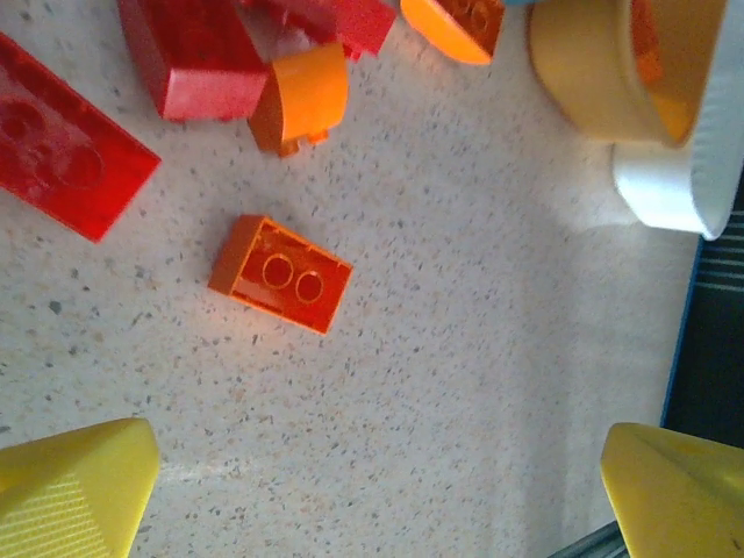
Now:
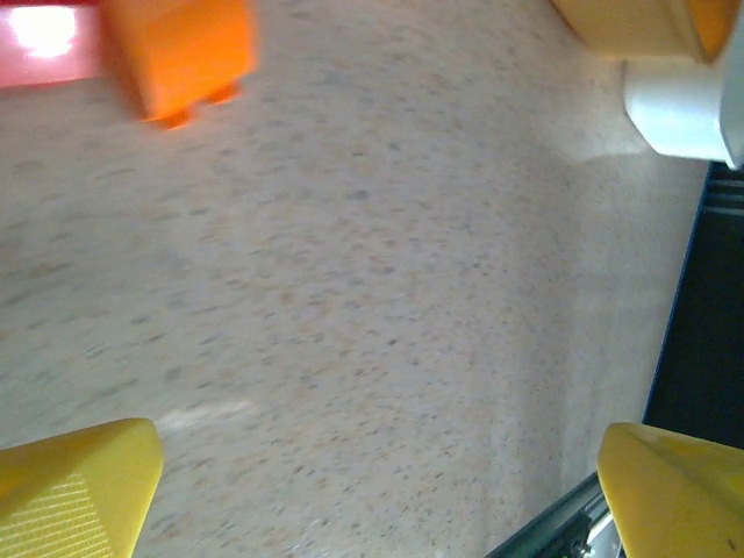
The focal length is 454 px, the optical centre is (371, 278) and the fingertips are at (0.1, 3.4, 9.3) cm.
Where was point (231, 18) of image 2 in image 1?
[337, 82]
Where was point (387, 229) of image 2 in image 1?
[418, 254]
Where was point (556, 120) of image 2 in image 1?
[555, 186]
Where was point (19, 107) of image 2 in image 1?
[200, 132]
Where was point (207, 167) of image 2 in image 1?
[300, 188]
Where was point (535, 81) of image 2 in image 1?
[537, 154]
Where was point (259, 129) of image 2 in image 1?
[336, 166]
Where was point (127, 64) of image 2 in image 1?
[266, 107]
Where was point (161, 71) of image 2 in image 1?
[291, 113]
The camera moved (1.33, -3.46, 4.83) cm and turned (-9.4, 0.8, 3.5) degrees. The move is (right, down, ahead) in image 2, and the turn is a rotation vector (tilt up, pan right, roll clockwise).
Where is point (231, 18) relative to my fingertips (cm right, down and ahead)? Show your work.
Same point in image 1: (337, 82)
Lens distortion: small
Corrected for the turn = (337, 82) rotated by (9.4, -0.8, -3.5) degrees = (312, -11)
Shift in x = 312 - 231 = 81 px
Pixels from centre = 312 - 371 = -59 px
Depth = (focal length × move right - pixels from centre × move ahead) / shift = (454 × 1.33 - (-59) × 4.83) / 81 = (603.82 - (-284.97)) / 81 = 888.79 / 81 = 11.0 cm
Right of the camera = (x - centre x) × depth / focal length = (231 - 371) × 11.0 / 454 = -3.4 cm
Down from the camera = (y - centre y) × depth / focal length = (18 - 278) × 11.0 / 454 = -6.3 cm
From the fingertips = (right, down, depth) - fingertips = (-3.4, -6.3, 11.0) - (0.1, 3.4, 9.3) = (-3.5, -9.7, 1.7) cm
Between the fingers? no
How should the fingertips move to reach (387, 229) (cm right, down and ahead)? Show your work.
Same point in image 1: (418, 254)
Lens distortion: small
Corrected for the turn = (418, 254) rotated by (9.4, -0.8, -3.5) degrees = (409, 175)
Shift in y = 175 - 229 = -54 px
Pixels from centre = 175 - 278 = -103 px
Depth = (focal length × move down - pixels from centre × move ahead) / shift = (454 × (-3.46) - (-103) × 4.83) / (-54) = (-1570.84 - (-497.49)) / (-54) = -1073.35 / (-54) = 19.9 cm
Right of the camera = (x - centre x) × depth / focal length = (387 - 371) × 19.9 / 454 = 0.7 cm
Down from the camera = (y - centre y) × depth / focal length = (229 - 278) × 19.9 / 454 = -2.1 cm
From the fingertips = (right, down, depth) - fingertips = (0.7, -2.1, 19.9) - (0.1, 3.4, 9.3) = (0.6, -5.5, 10.6) cm
Between the fingers? no
